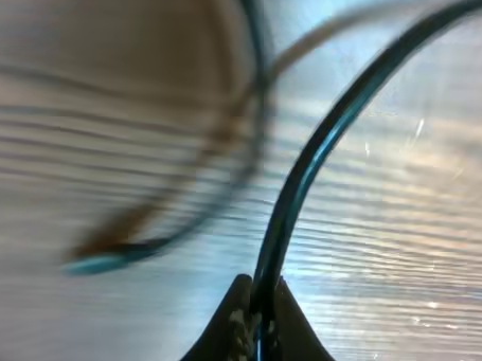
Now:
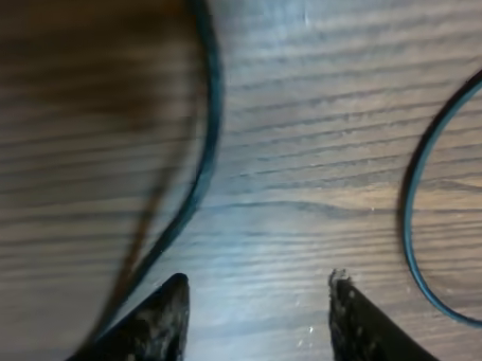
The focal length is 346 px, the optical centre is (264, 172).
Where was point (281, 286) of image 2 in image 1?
[422, 242]
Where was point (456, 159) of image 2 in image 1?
out of view
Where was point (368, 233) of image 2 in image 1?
out of view
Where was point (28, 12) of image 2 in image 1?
out of view
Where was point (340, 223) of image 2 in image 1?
out of view
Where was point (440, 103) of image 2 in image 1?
out of view
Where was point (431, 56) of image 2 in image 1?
out of view
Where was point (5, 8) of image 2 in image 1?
out of view
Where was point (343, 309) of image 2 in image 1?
on the gripper
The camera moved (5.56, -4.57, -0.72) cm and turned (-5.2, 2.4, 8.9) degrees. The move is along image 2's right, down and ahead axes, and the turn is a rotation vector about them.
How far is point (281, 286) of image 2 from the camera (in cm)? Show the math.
Same point in image 1: (422, 242)
Lens distortion: small
Without the rotation = (422, 242) rotated by (5.2, -2.4, -8.9) degrees = (409, 186)
Shift in x = 409 - 281 = 128 px
Pixels from centre = 409 - 264 = 145 px
Depth = (focal length · move right - pixels from centre · move ahead) / shift = (346 · 5.56 - 145 · (-0.72)) / 128 = (1923.76 - (-104.4)) / 128 = 2028.16 / 128 = 15.8 cm
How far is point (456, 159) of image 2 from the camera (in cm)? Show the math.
Same point in image 1: out of view, so can't triangulate
Depth by eye ≈ 14.0 cm
